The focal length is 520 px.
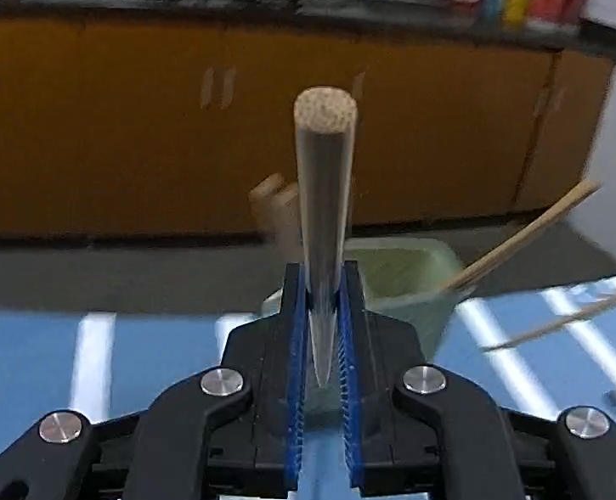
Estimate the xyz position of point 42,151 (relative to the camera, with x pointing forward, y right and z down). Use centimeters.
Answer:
(129.8, -73.5, -24.3)

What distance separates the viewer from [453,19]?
1.598 meters

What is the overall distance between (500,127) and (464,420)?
71.87 inches

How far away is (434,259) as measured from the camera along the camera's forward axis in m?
0.389

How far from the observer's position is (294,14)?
1.293m

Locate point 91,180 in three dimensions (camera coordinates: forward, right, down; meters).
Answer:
(1.395, -0.616, -0.178)

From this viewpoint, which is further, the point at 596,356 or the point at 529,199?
the point at 529,199

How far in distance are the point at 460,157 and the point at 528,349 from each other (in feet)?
4.354

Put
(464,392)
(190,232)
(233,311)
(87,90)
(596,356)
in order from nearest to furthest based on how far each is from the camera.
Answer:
(464,392)
(596,356)
(87,90)
(233,311)
(190,232)

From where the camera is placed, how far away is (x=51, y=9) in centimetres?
109.4

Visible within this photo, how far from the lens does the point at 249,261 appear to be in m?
1.633

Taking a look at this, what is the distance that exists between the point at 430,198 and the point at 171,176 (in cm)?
89.1

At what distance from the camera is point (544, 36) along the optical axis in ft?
5.335

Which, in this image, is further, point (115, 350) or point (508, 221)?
point (508, 221)

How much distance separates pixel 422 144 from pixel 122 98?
948 millimetres

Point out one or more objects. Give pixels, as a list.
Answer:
- chopstick (323, 191)
- green holder (406, 289)

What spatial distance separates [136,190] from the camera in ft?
4.786

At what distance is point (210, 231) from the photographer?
63.74 inches
